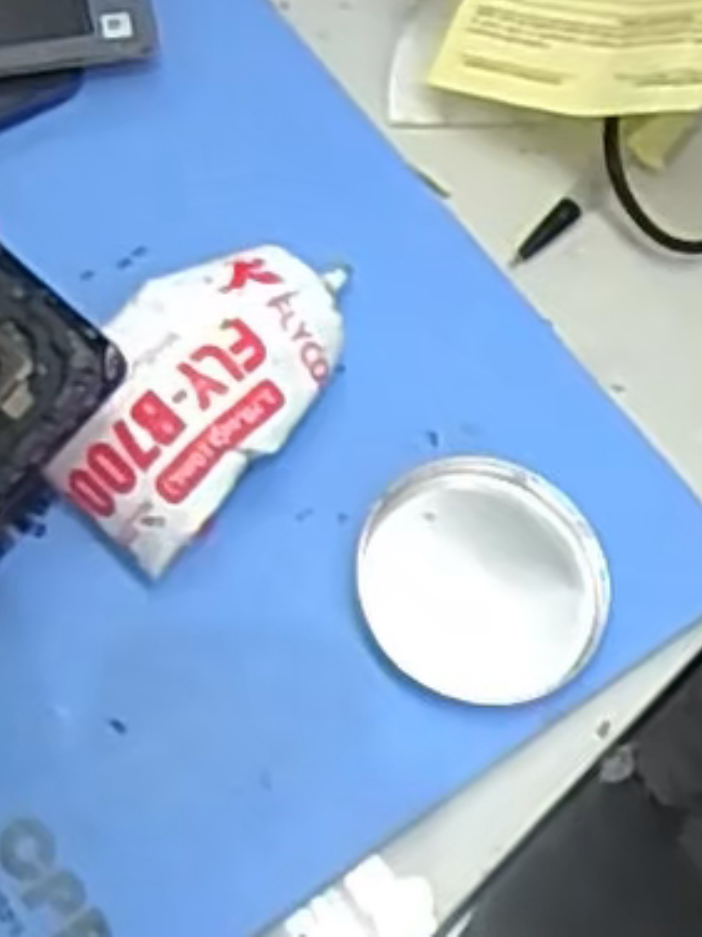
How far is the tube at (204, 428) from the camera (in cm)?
41.9
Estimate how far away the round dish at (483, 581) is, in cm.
41.0
